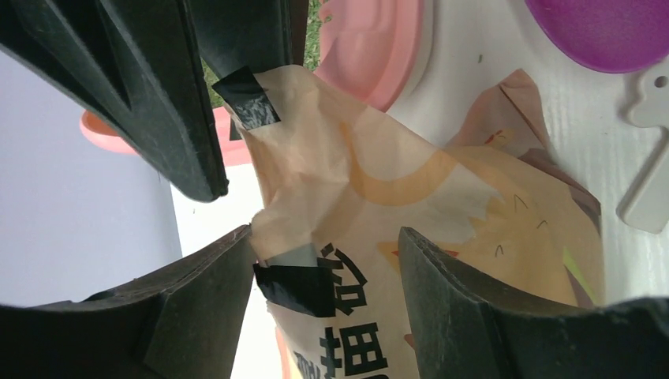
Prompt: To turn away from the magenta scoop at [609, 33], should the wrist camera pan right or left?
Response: Left.

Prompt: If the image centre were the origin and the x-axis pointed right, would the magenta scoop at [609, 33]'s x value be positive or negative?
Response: Positive.

